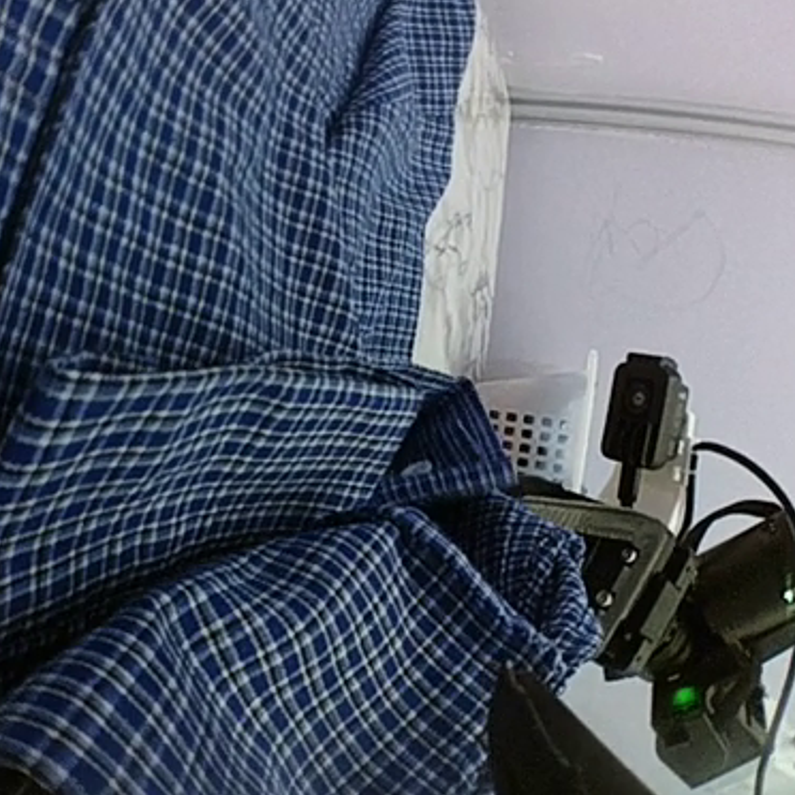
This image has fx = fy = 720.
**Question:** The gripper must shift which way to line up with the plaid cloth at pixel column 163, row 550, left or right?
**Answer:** left

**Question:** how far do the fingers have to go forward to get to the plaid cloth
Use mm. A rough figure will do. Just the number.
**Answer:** 46

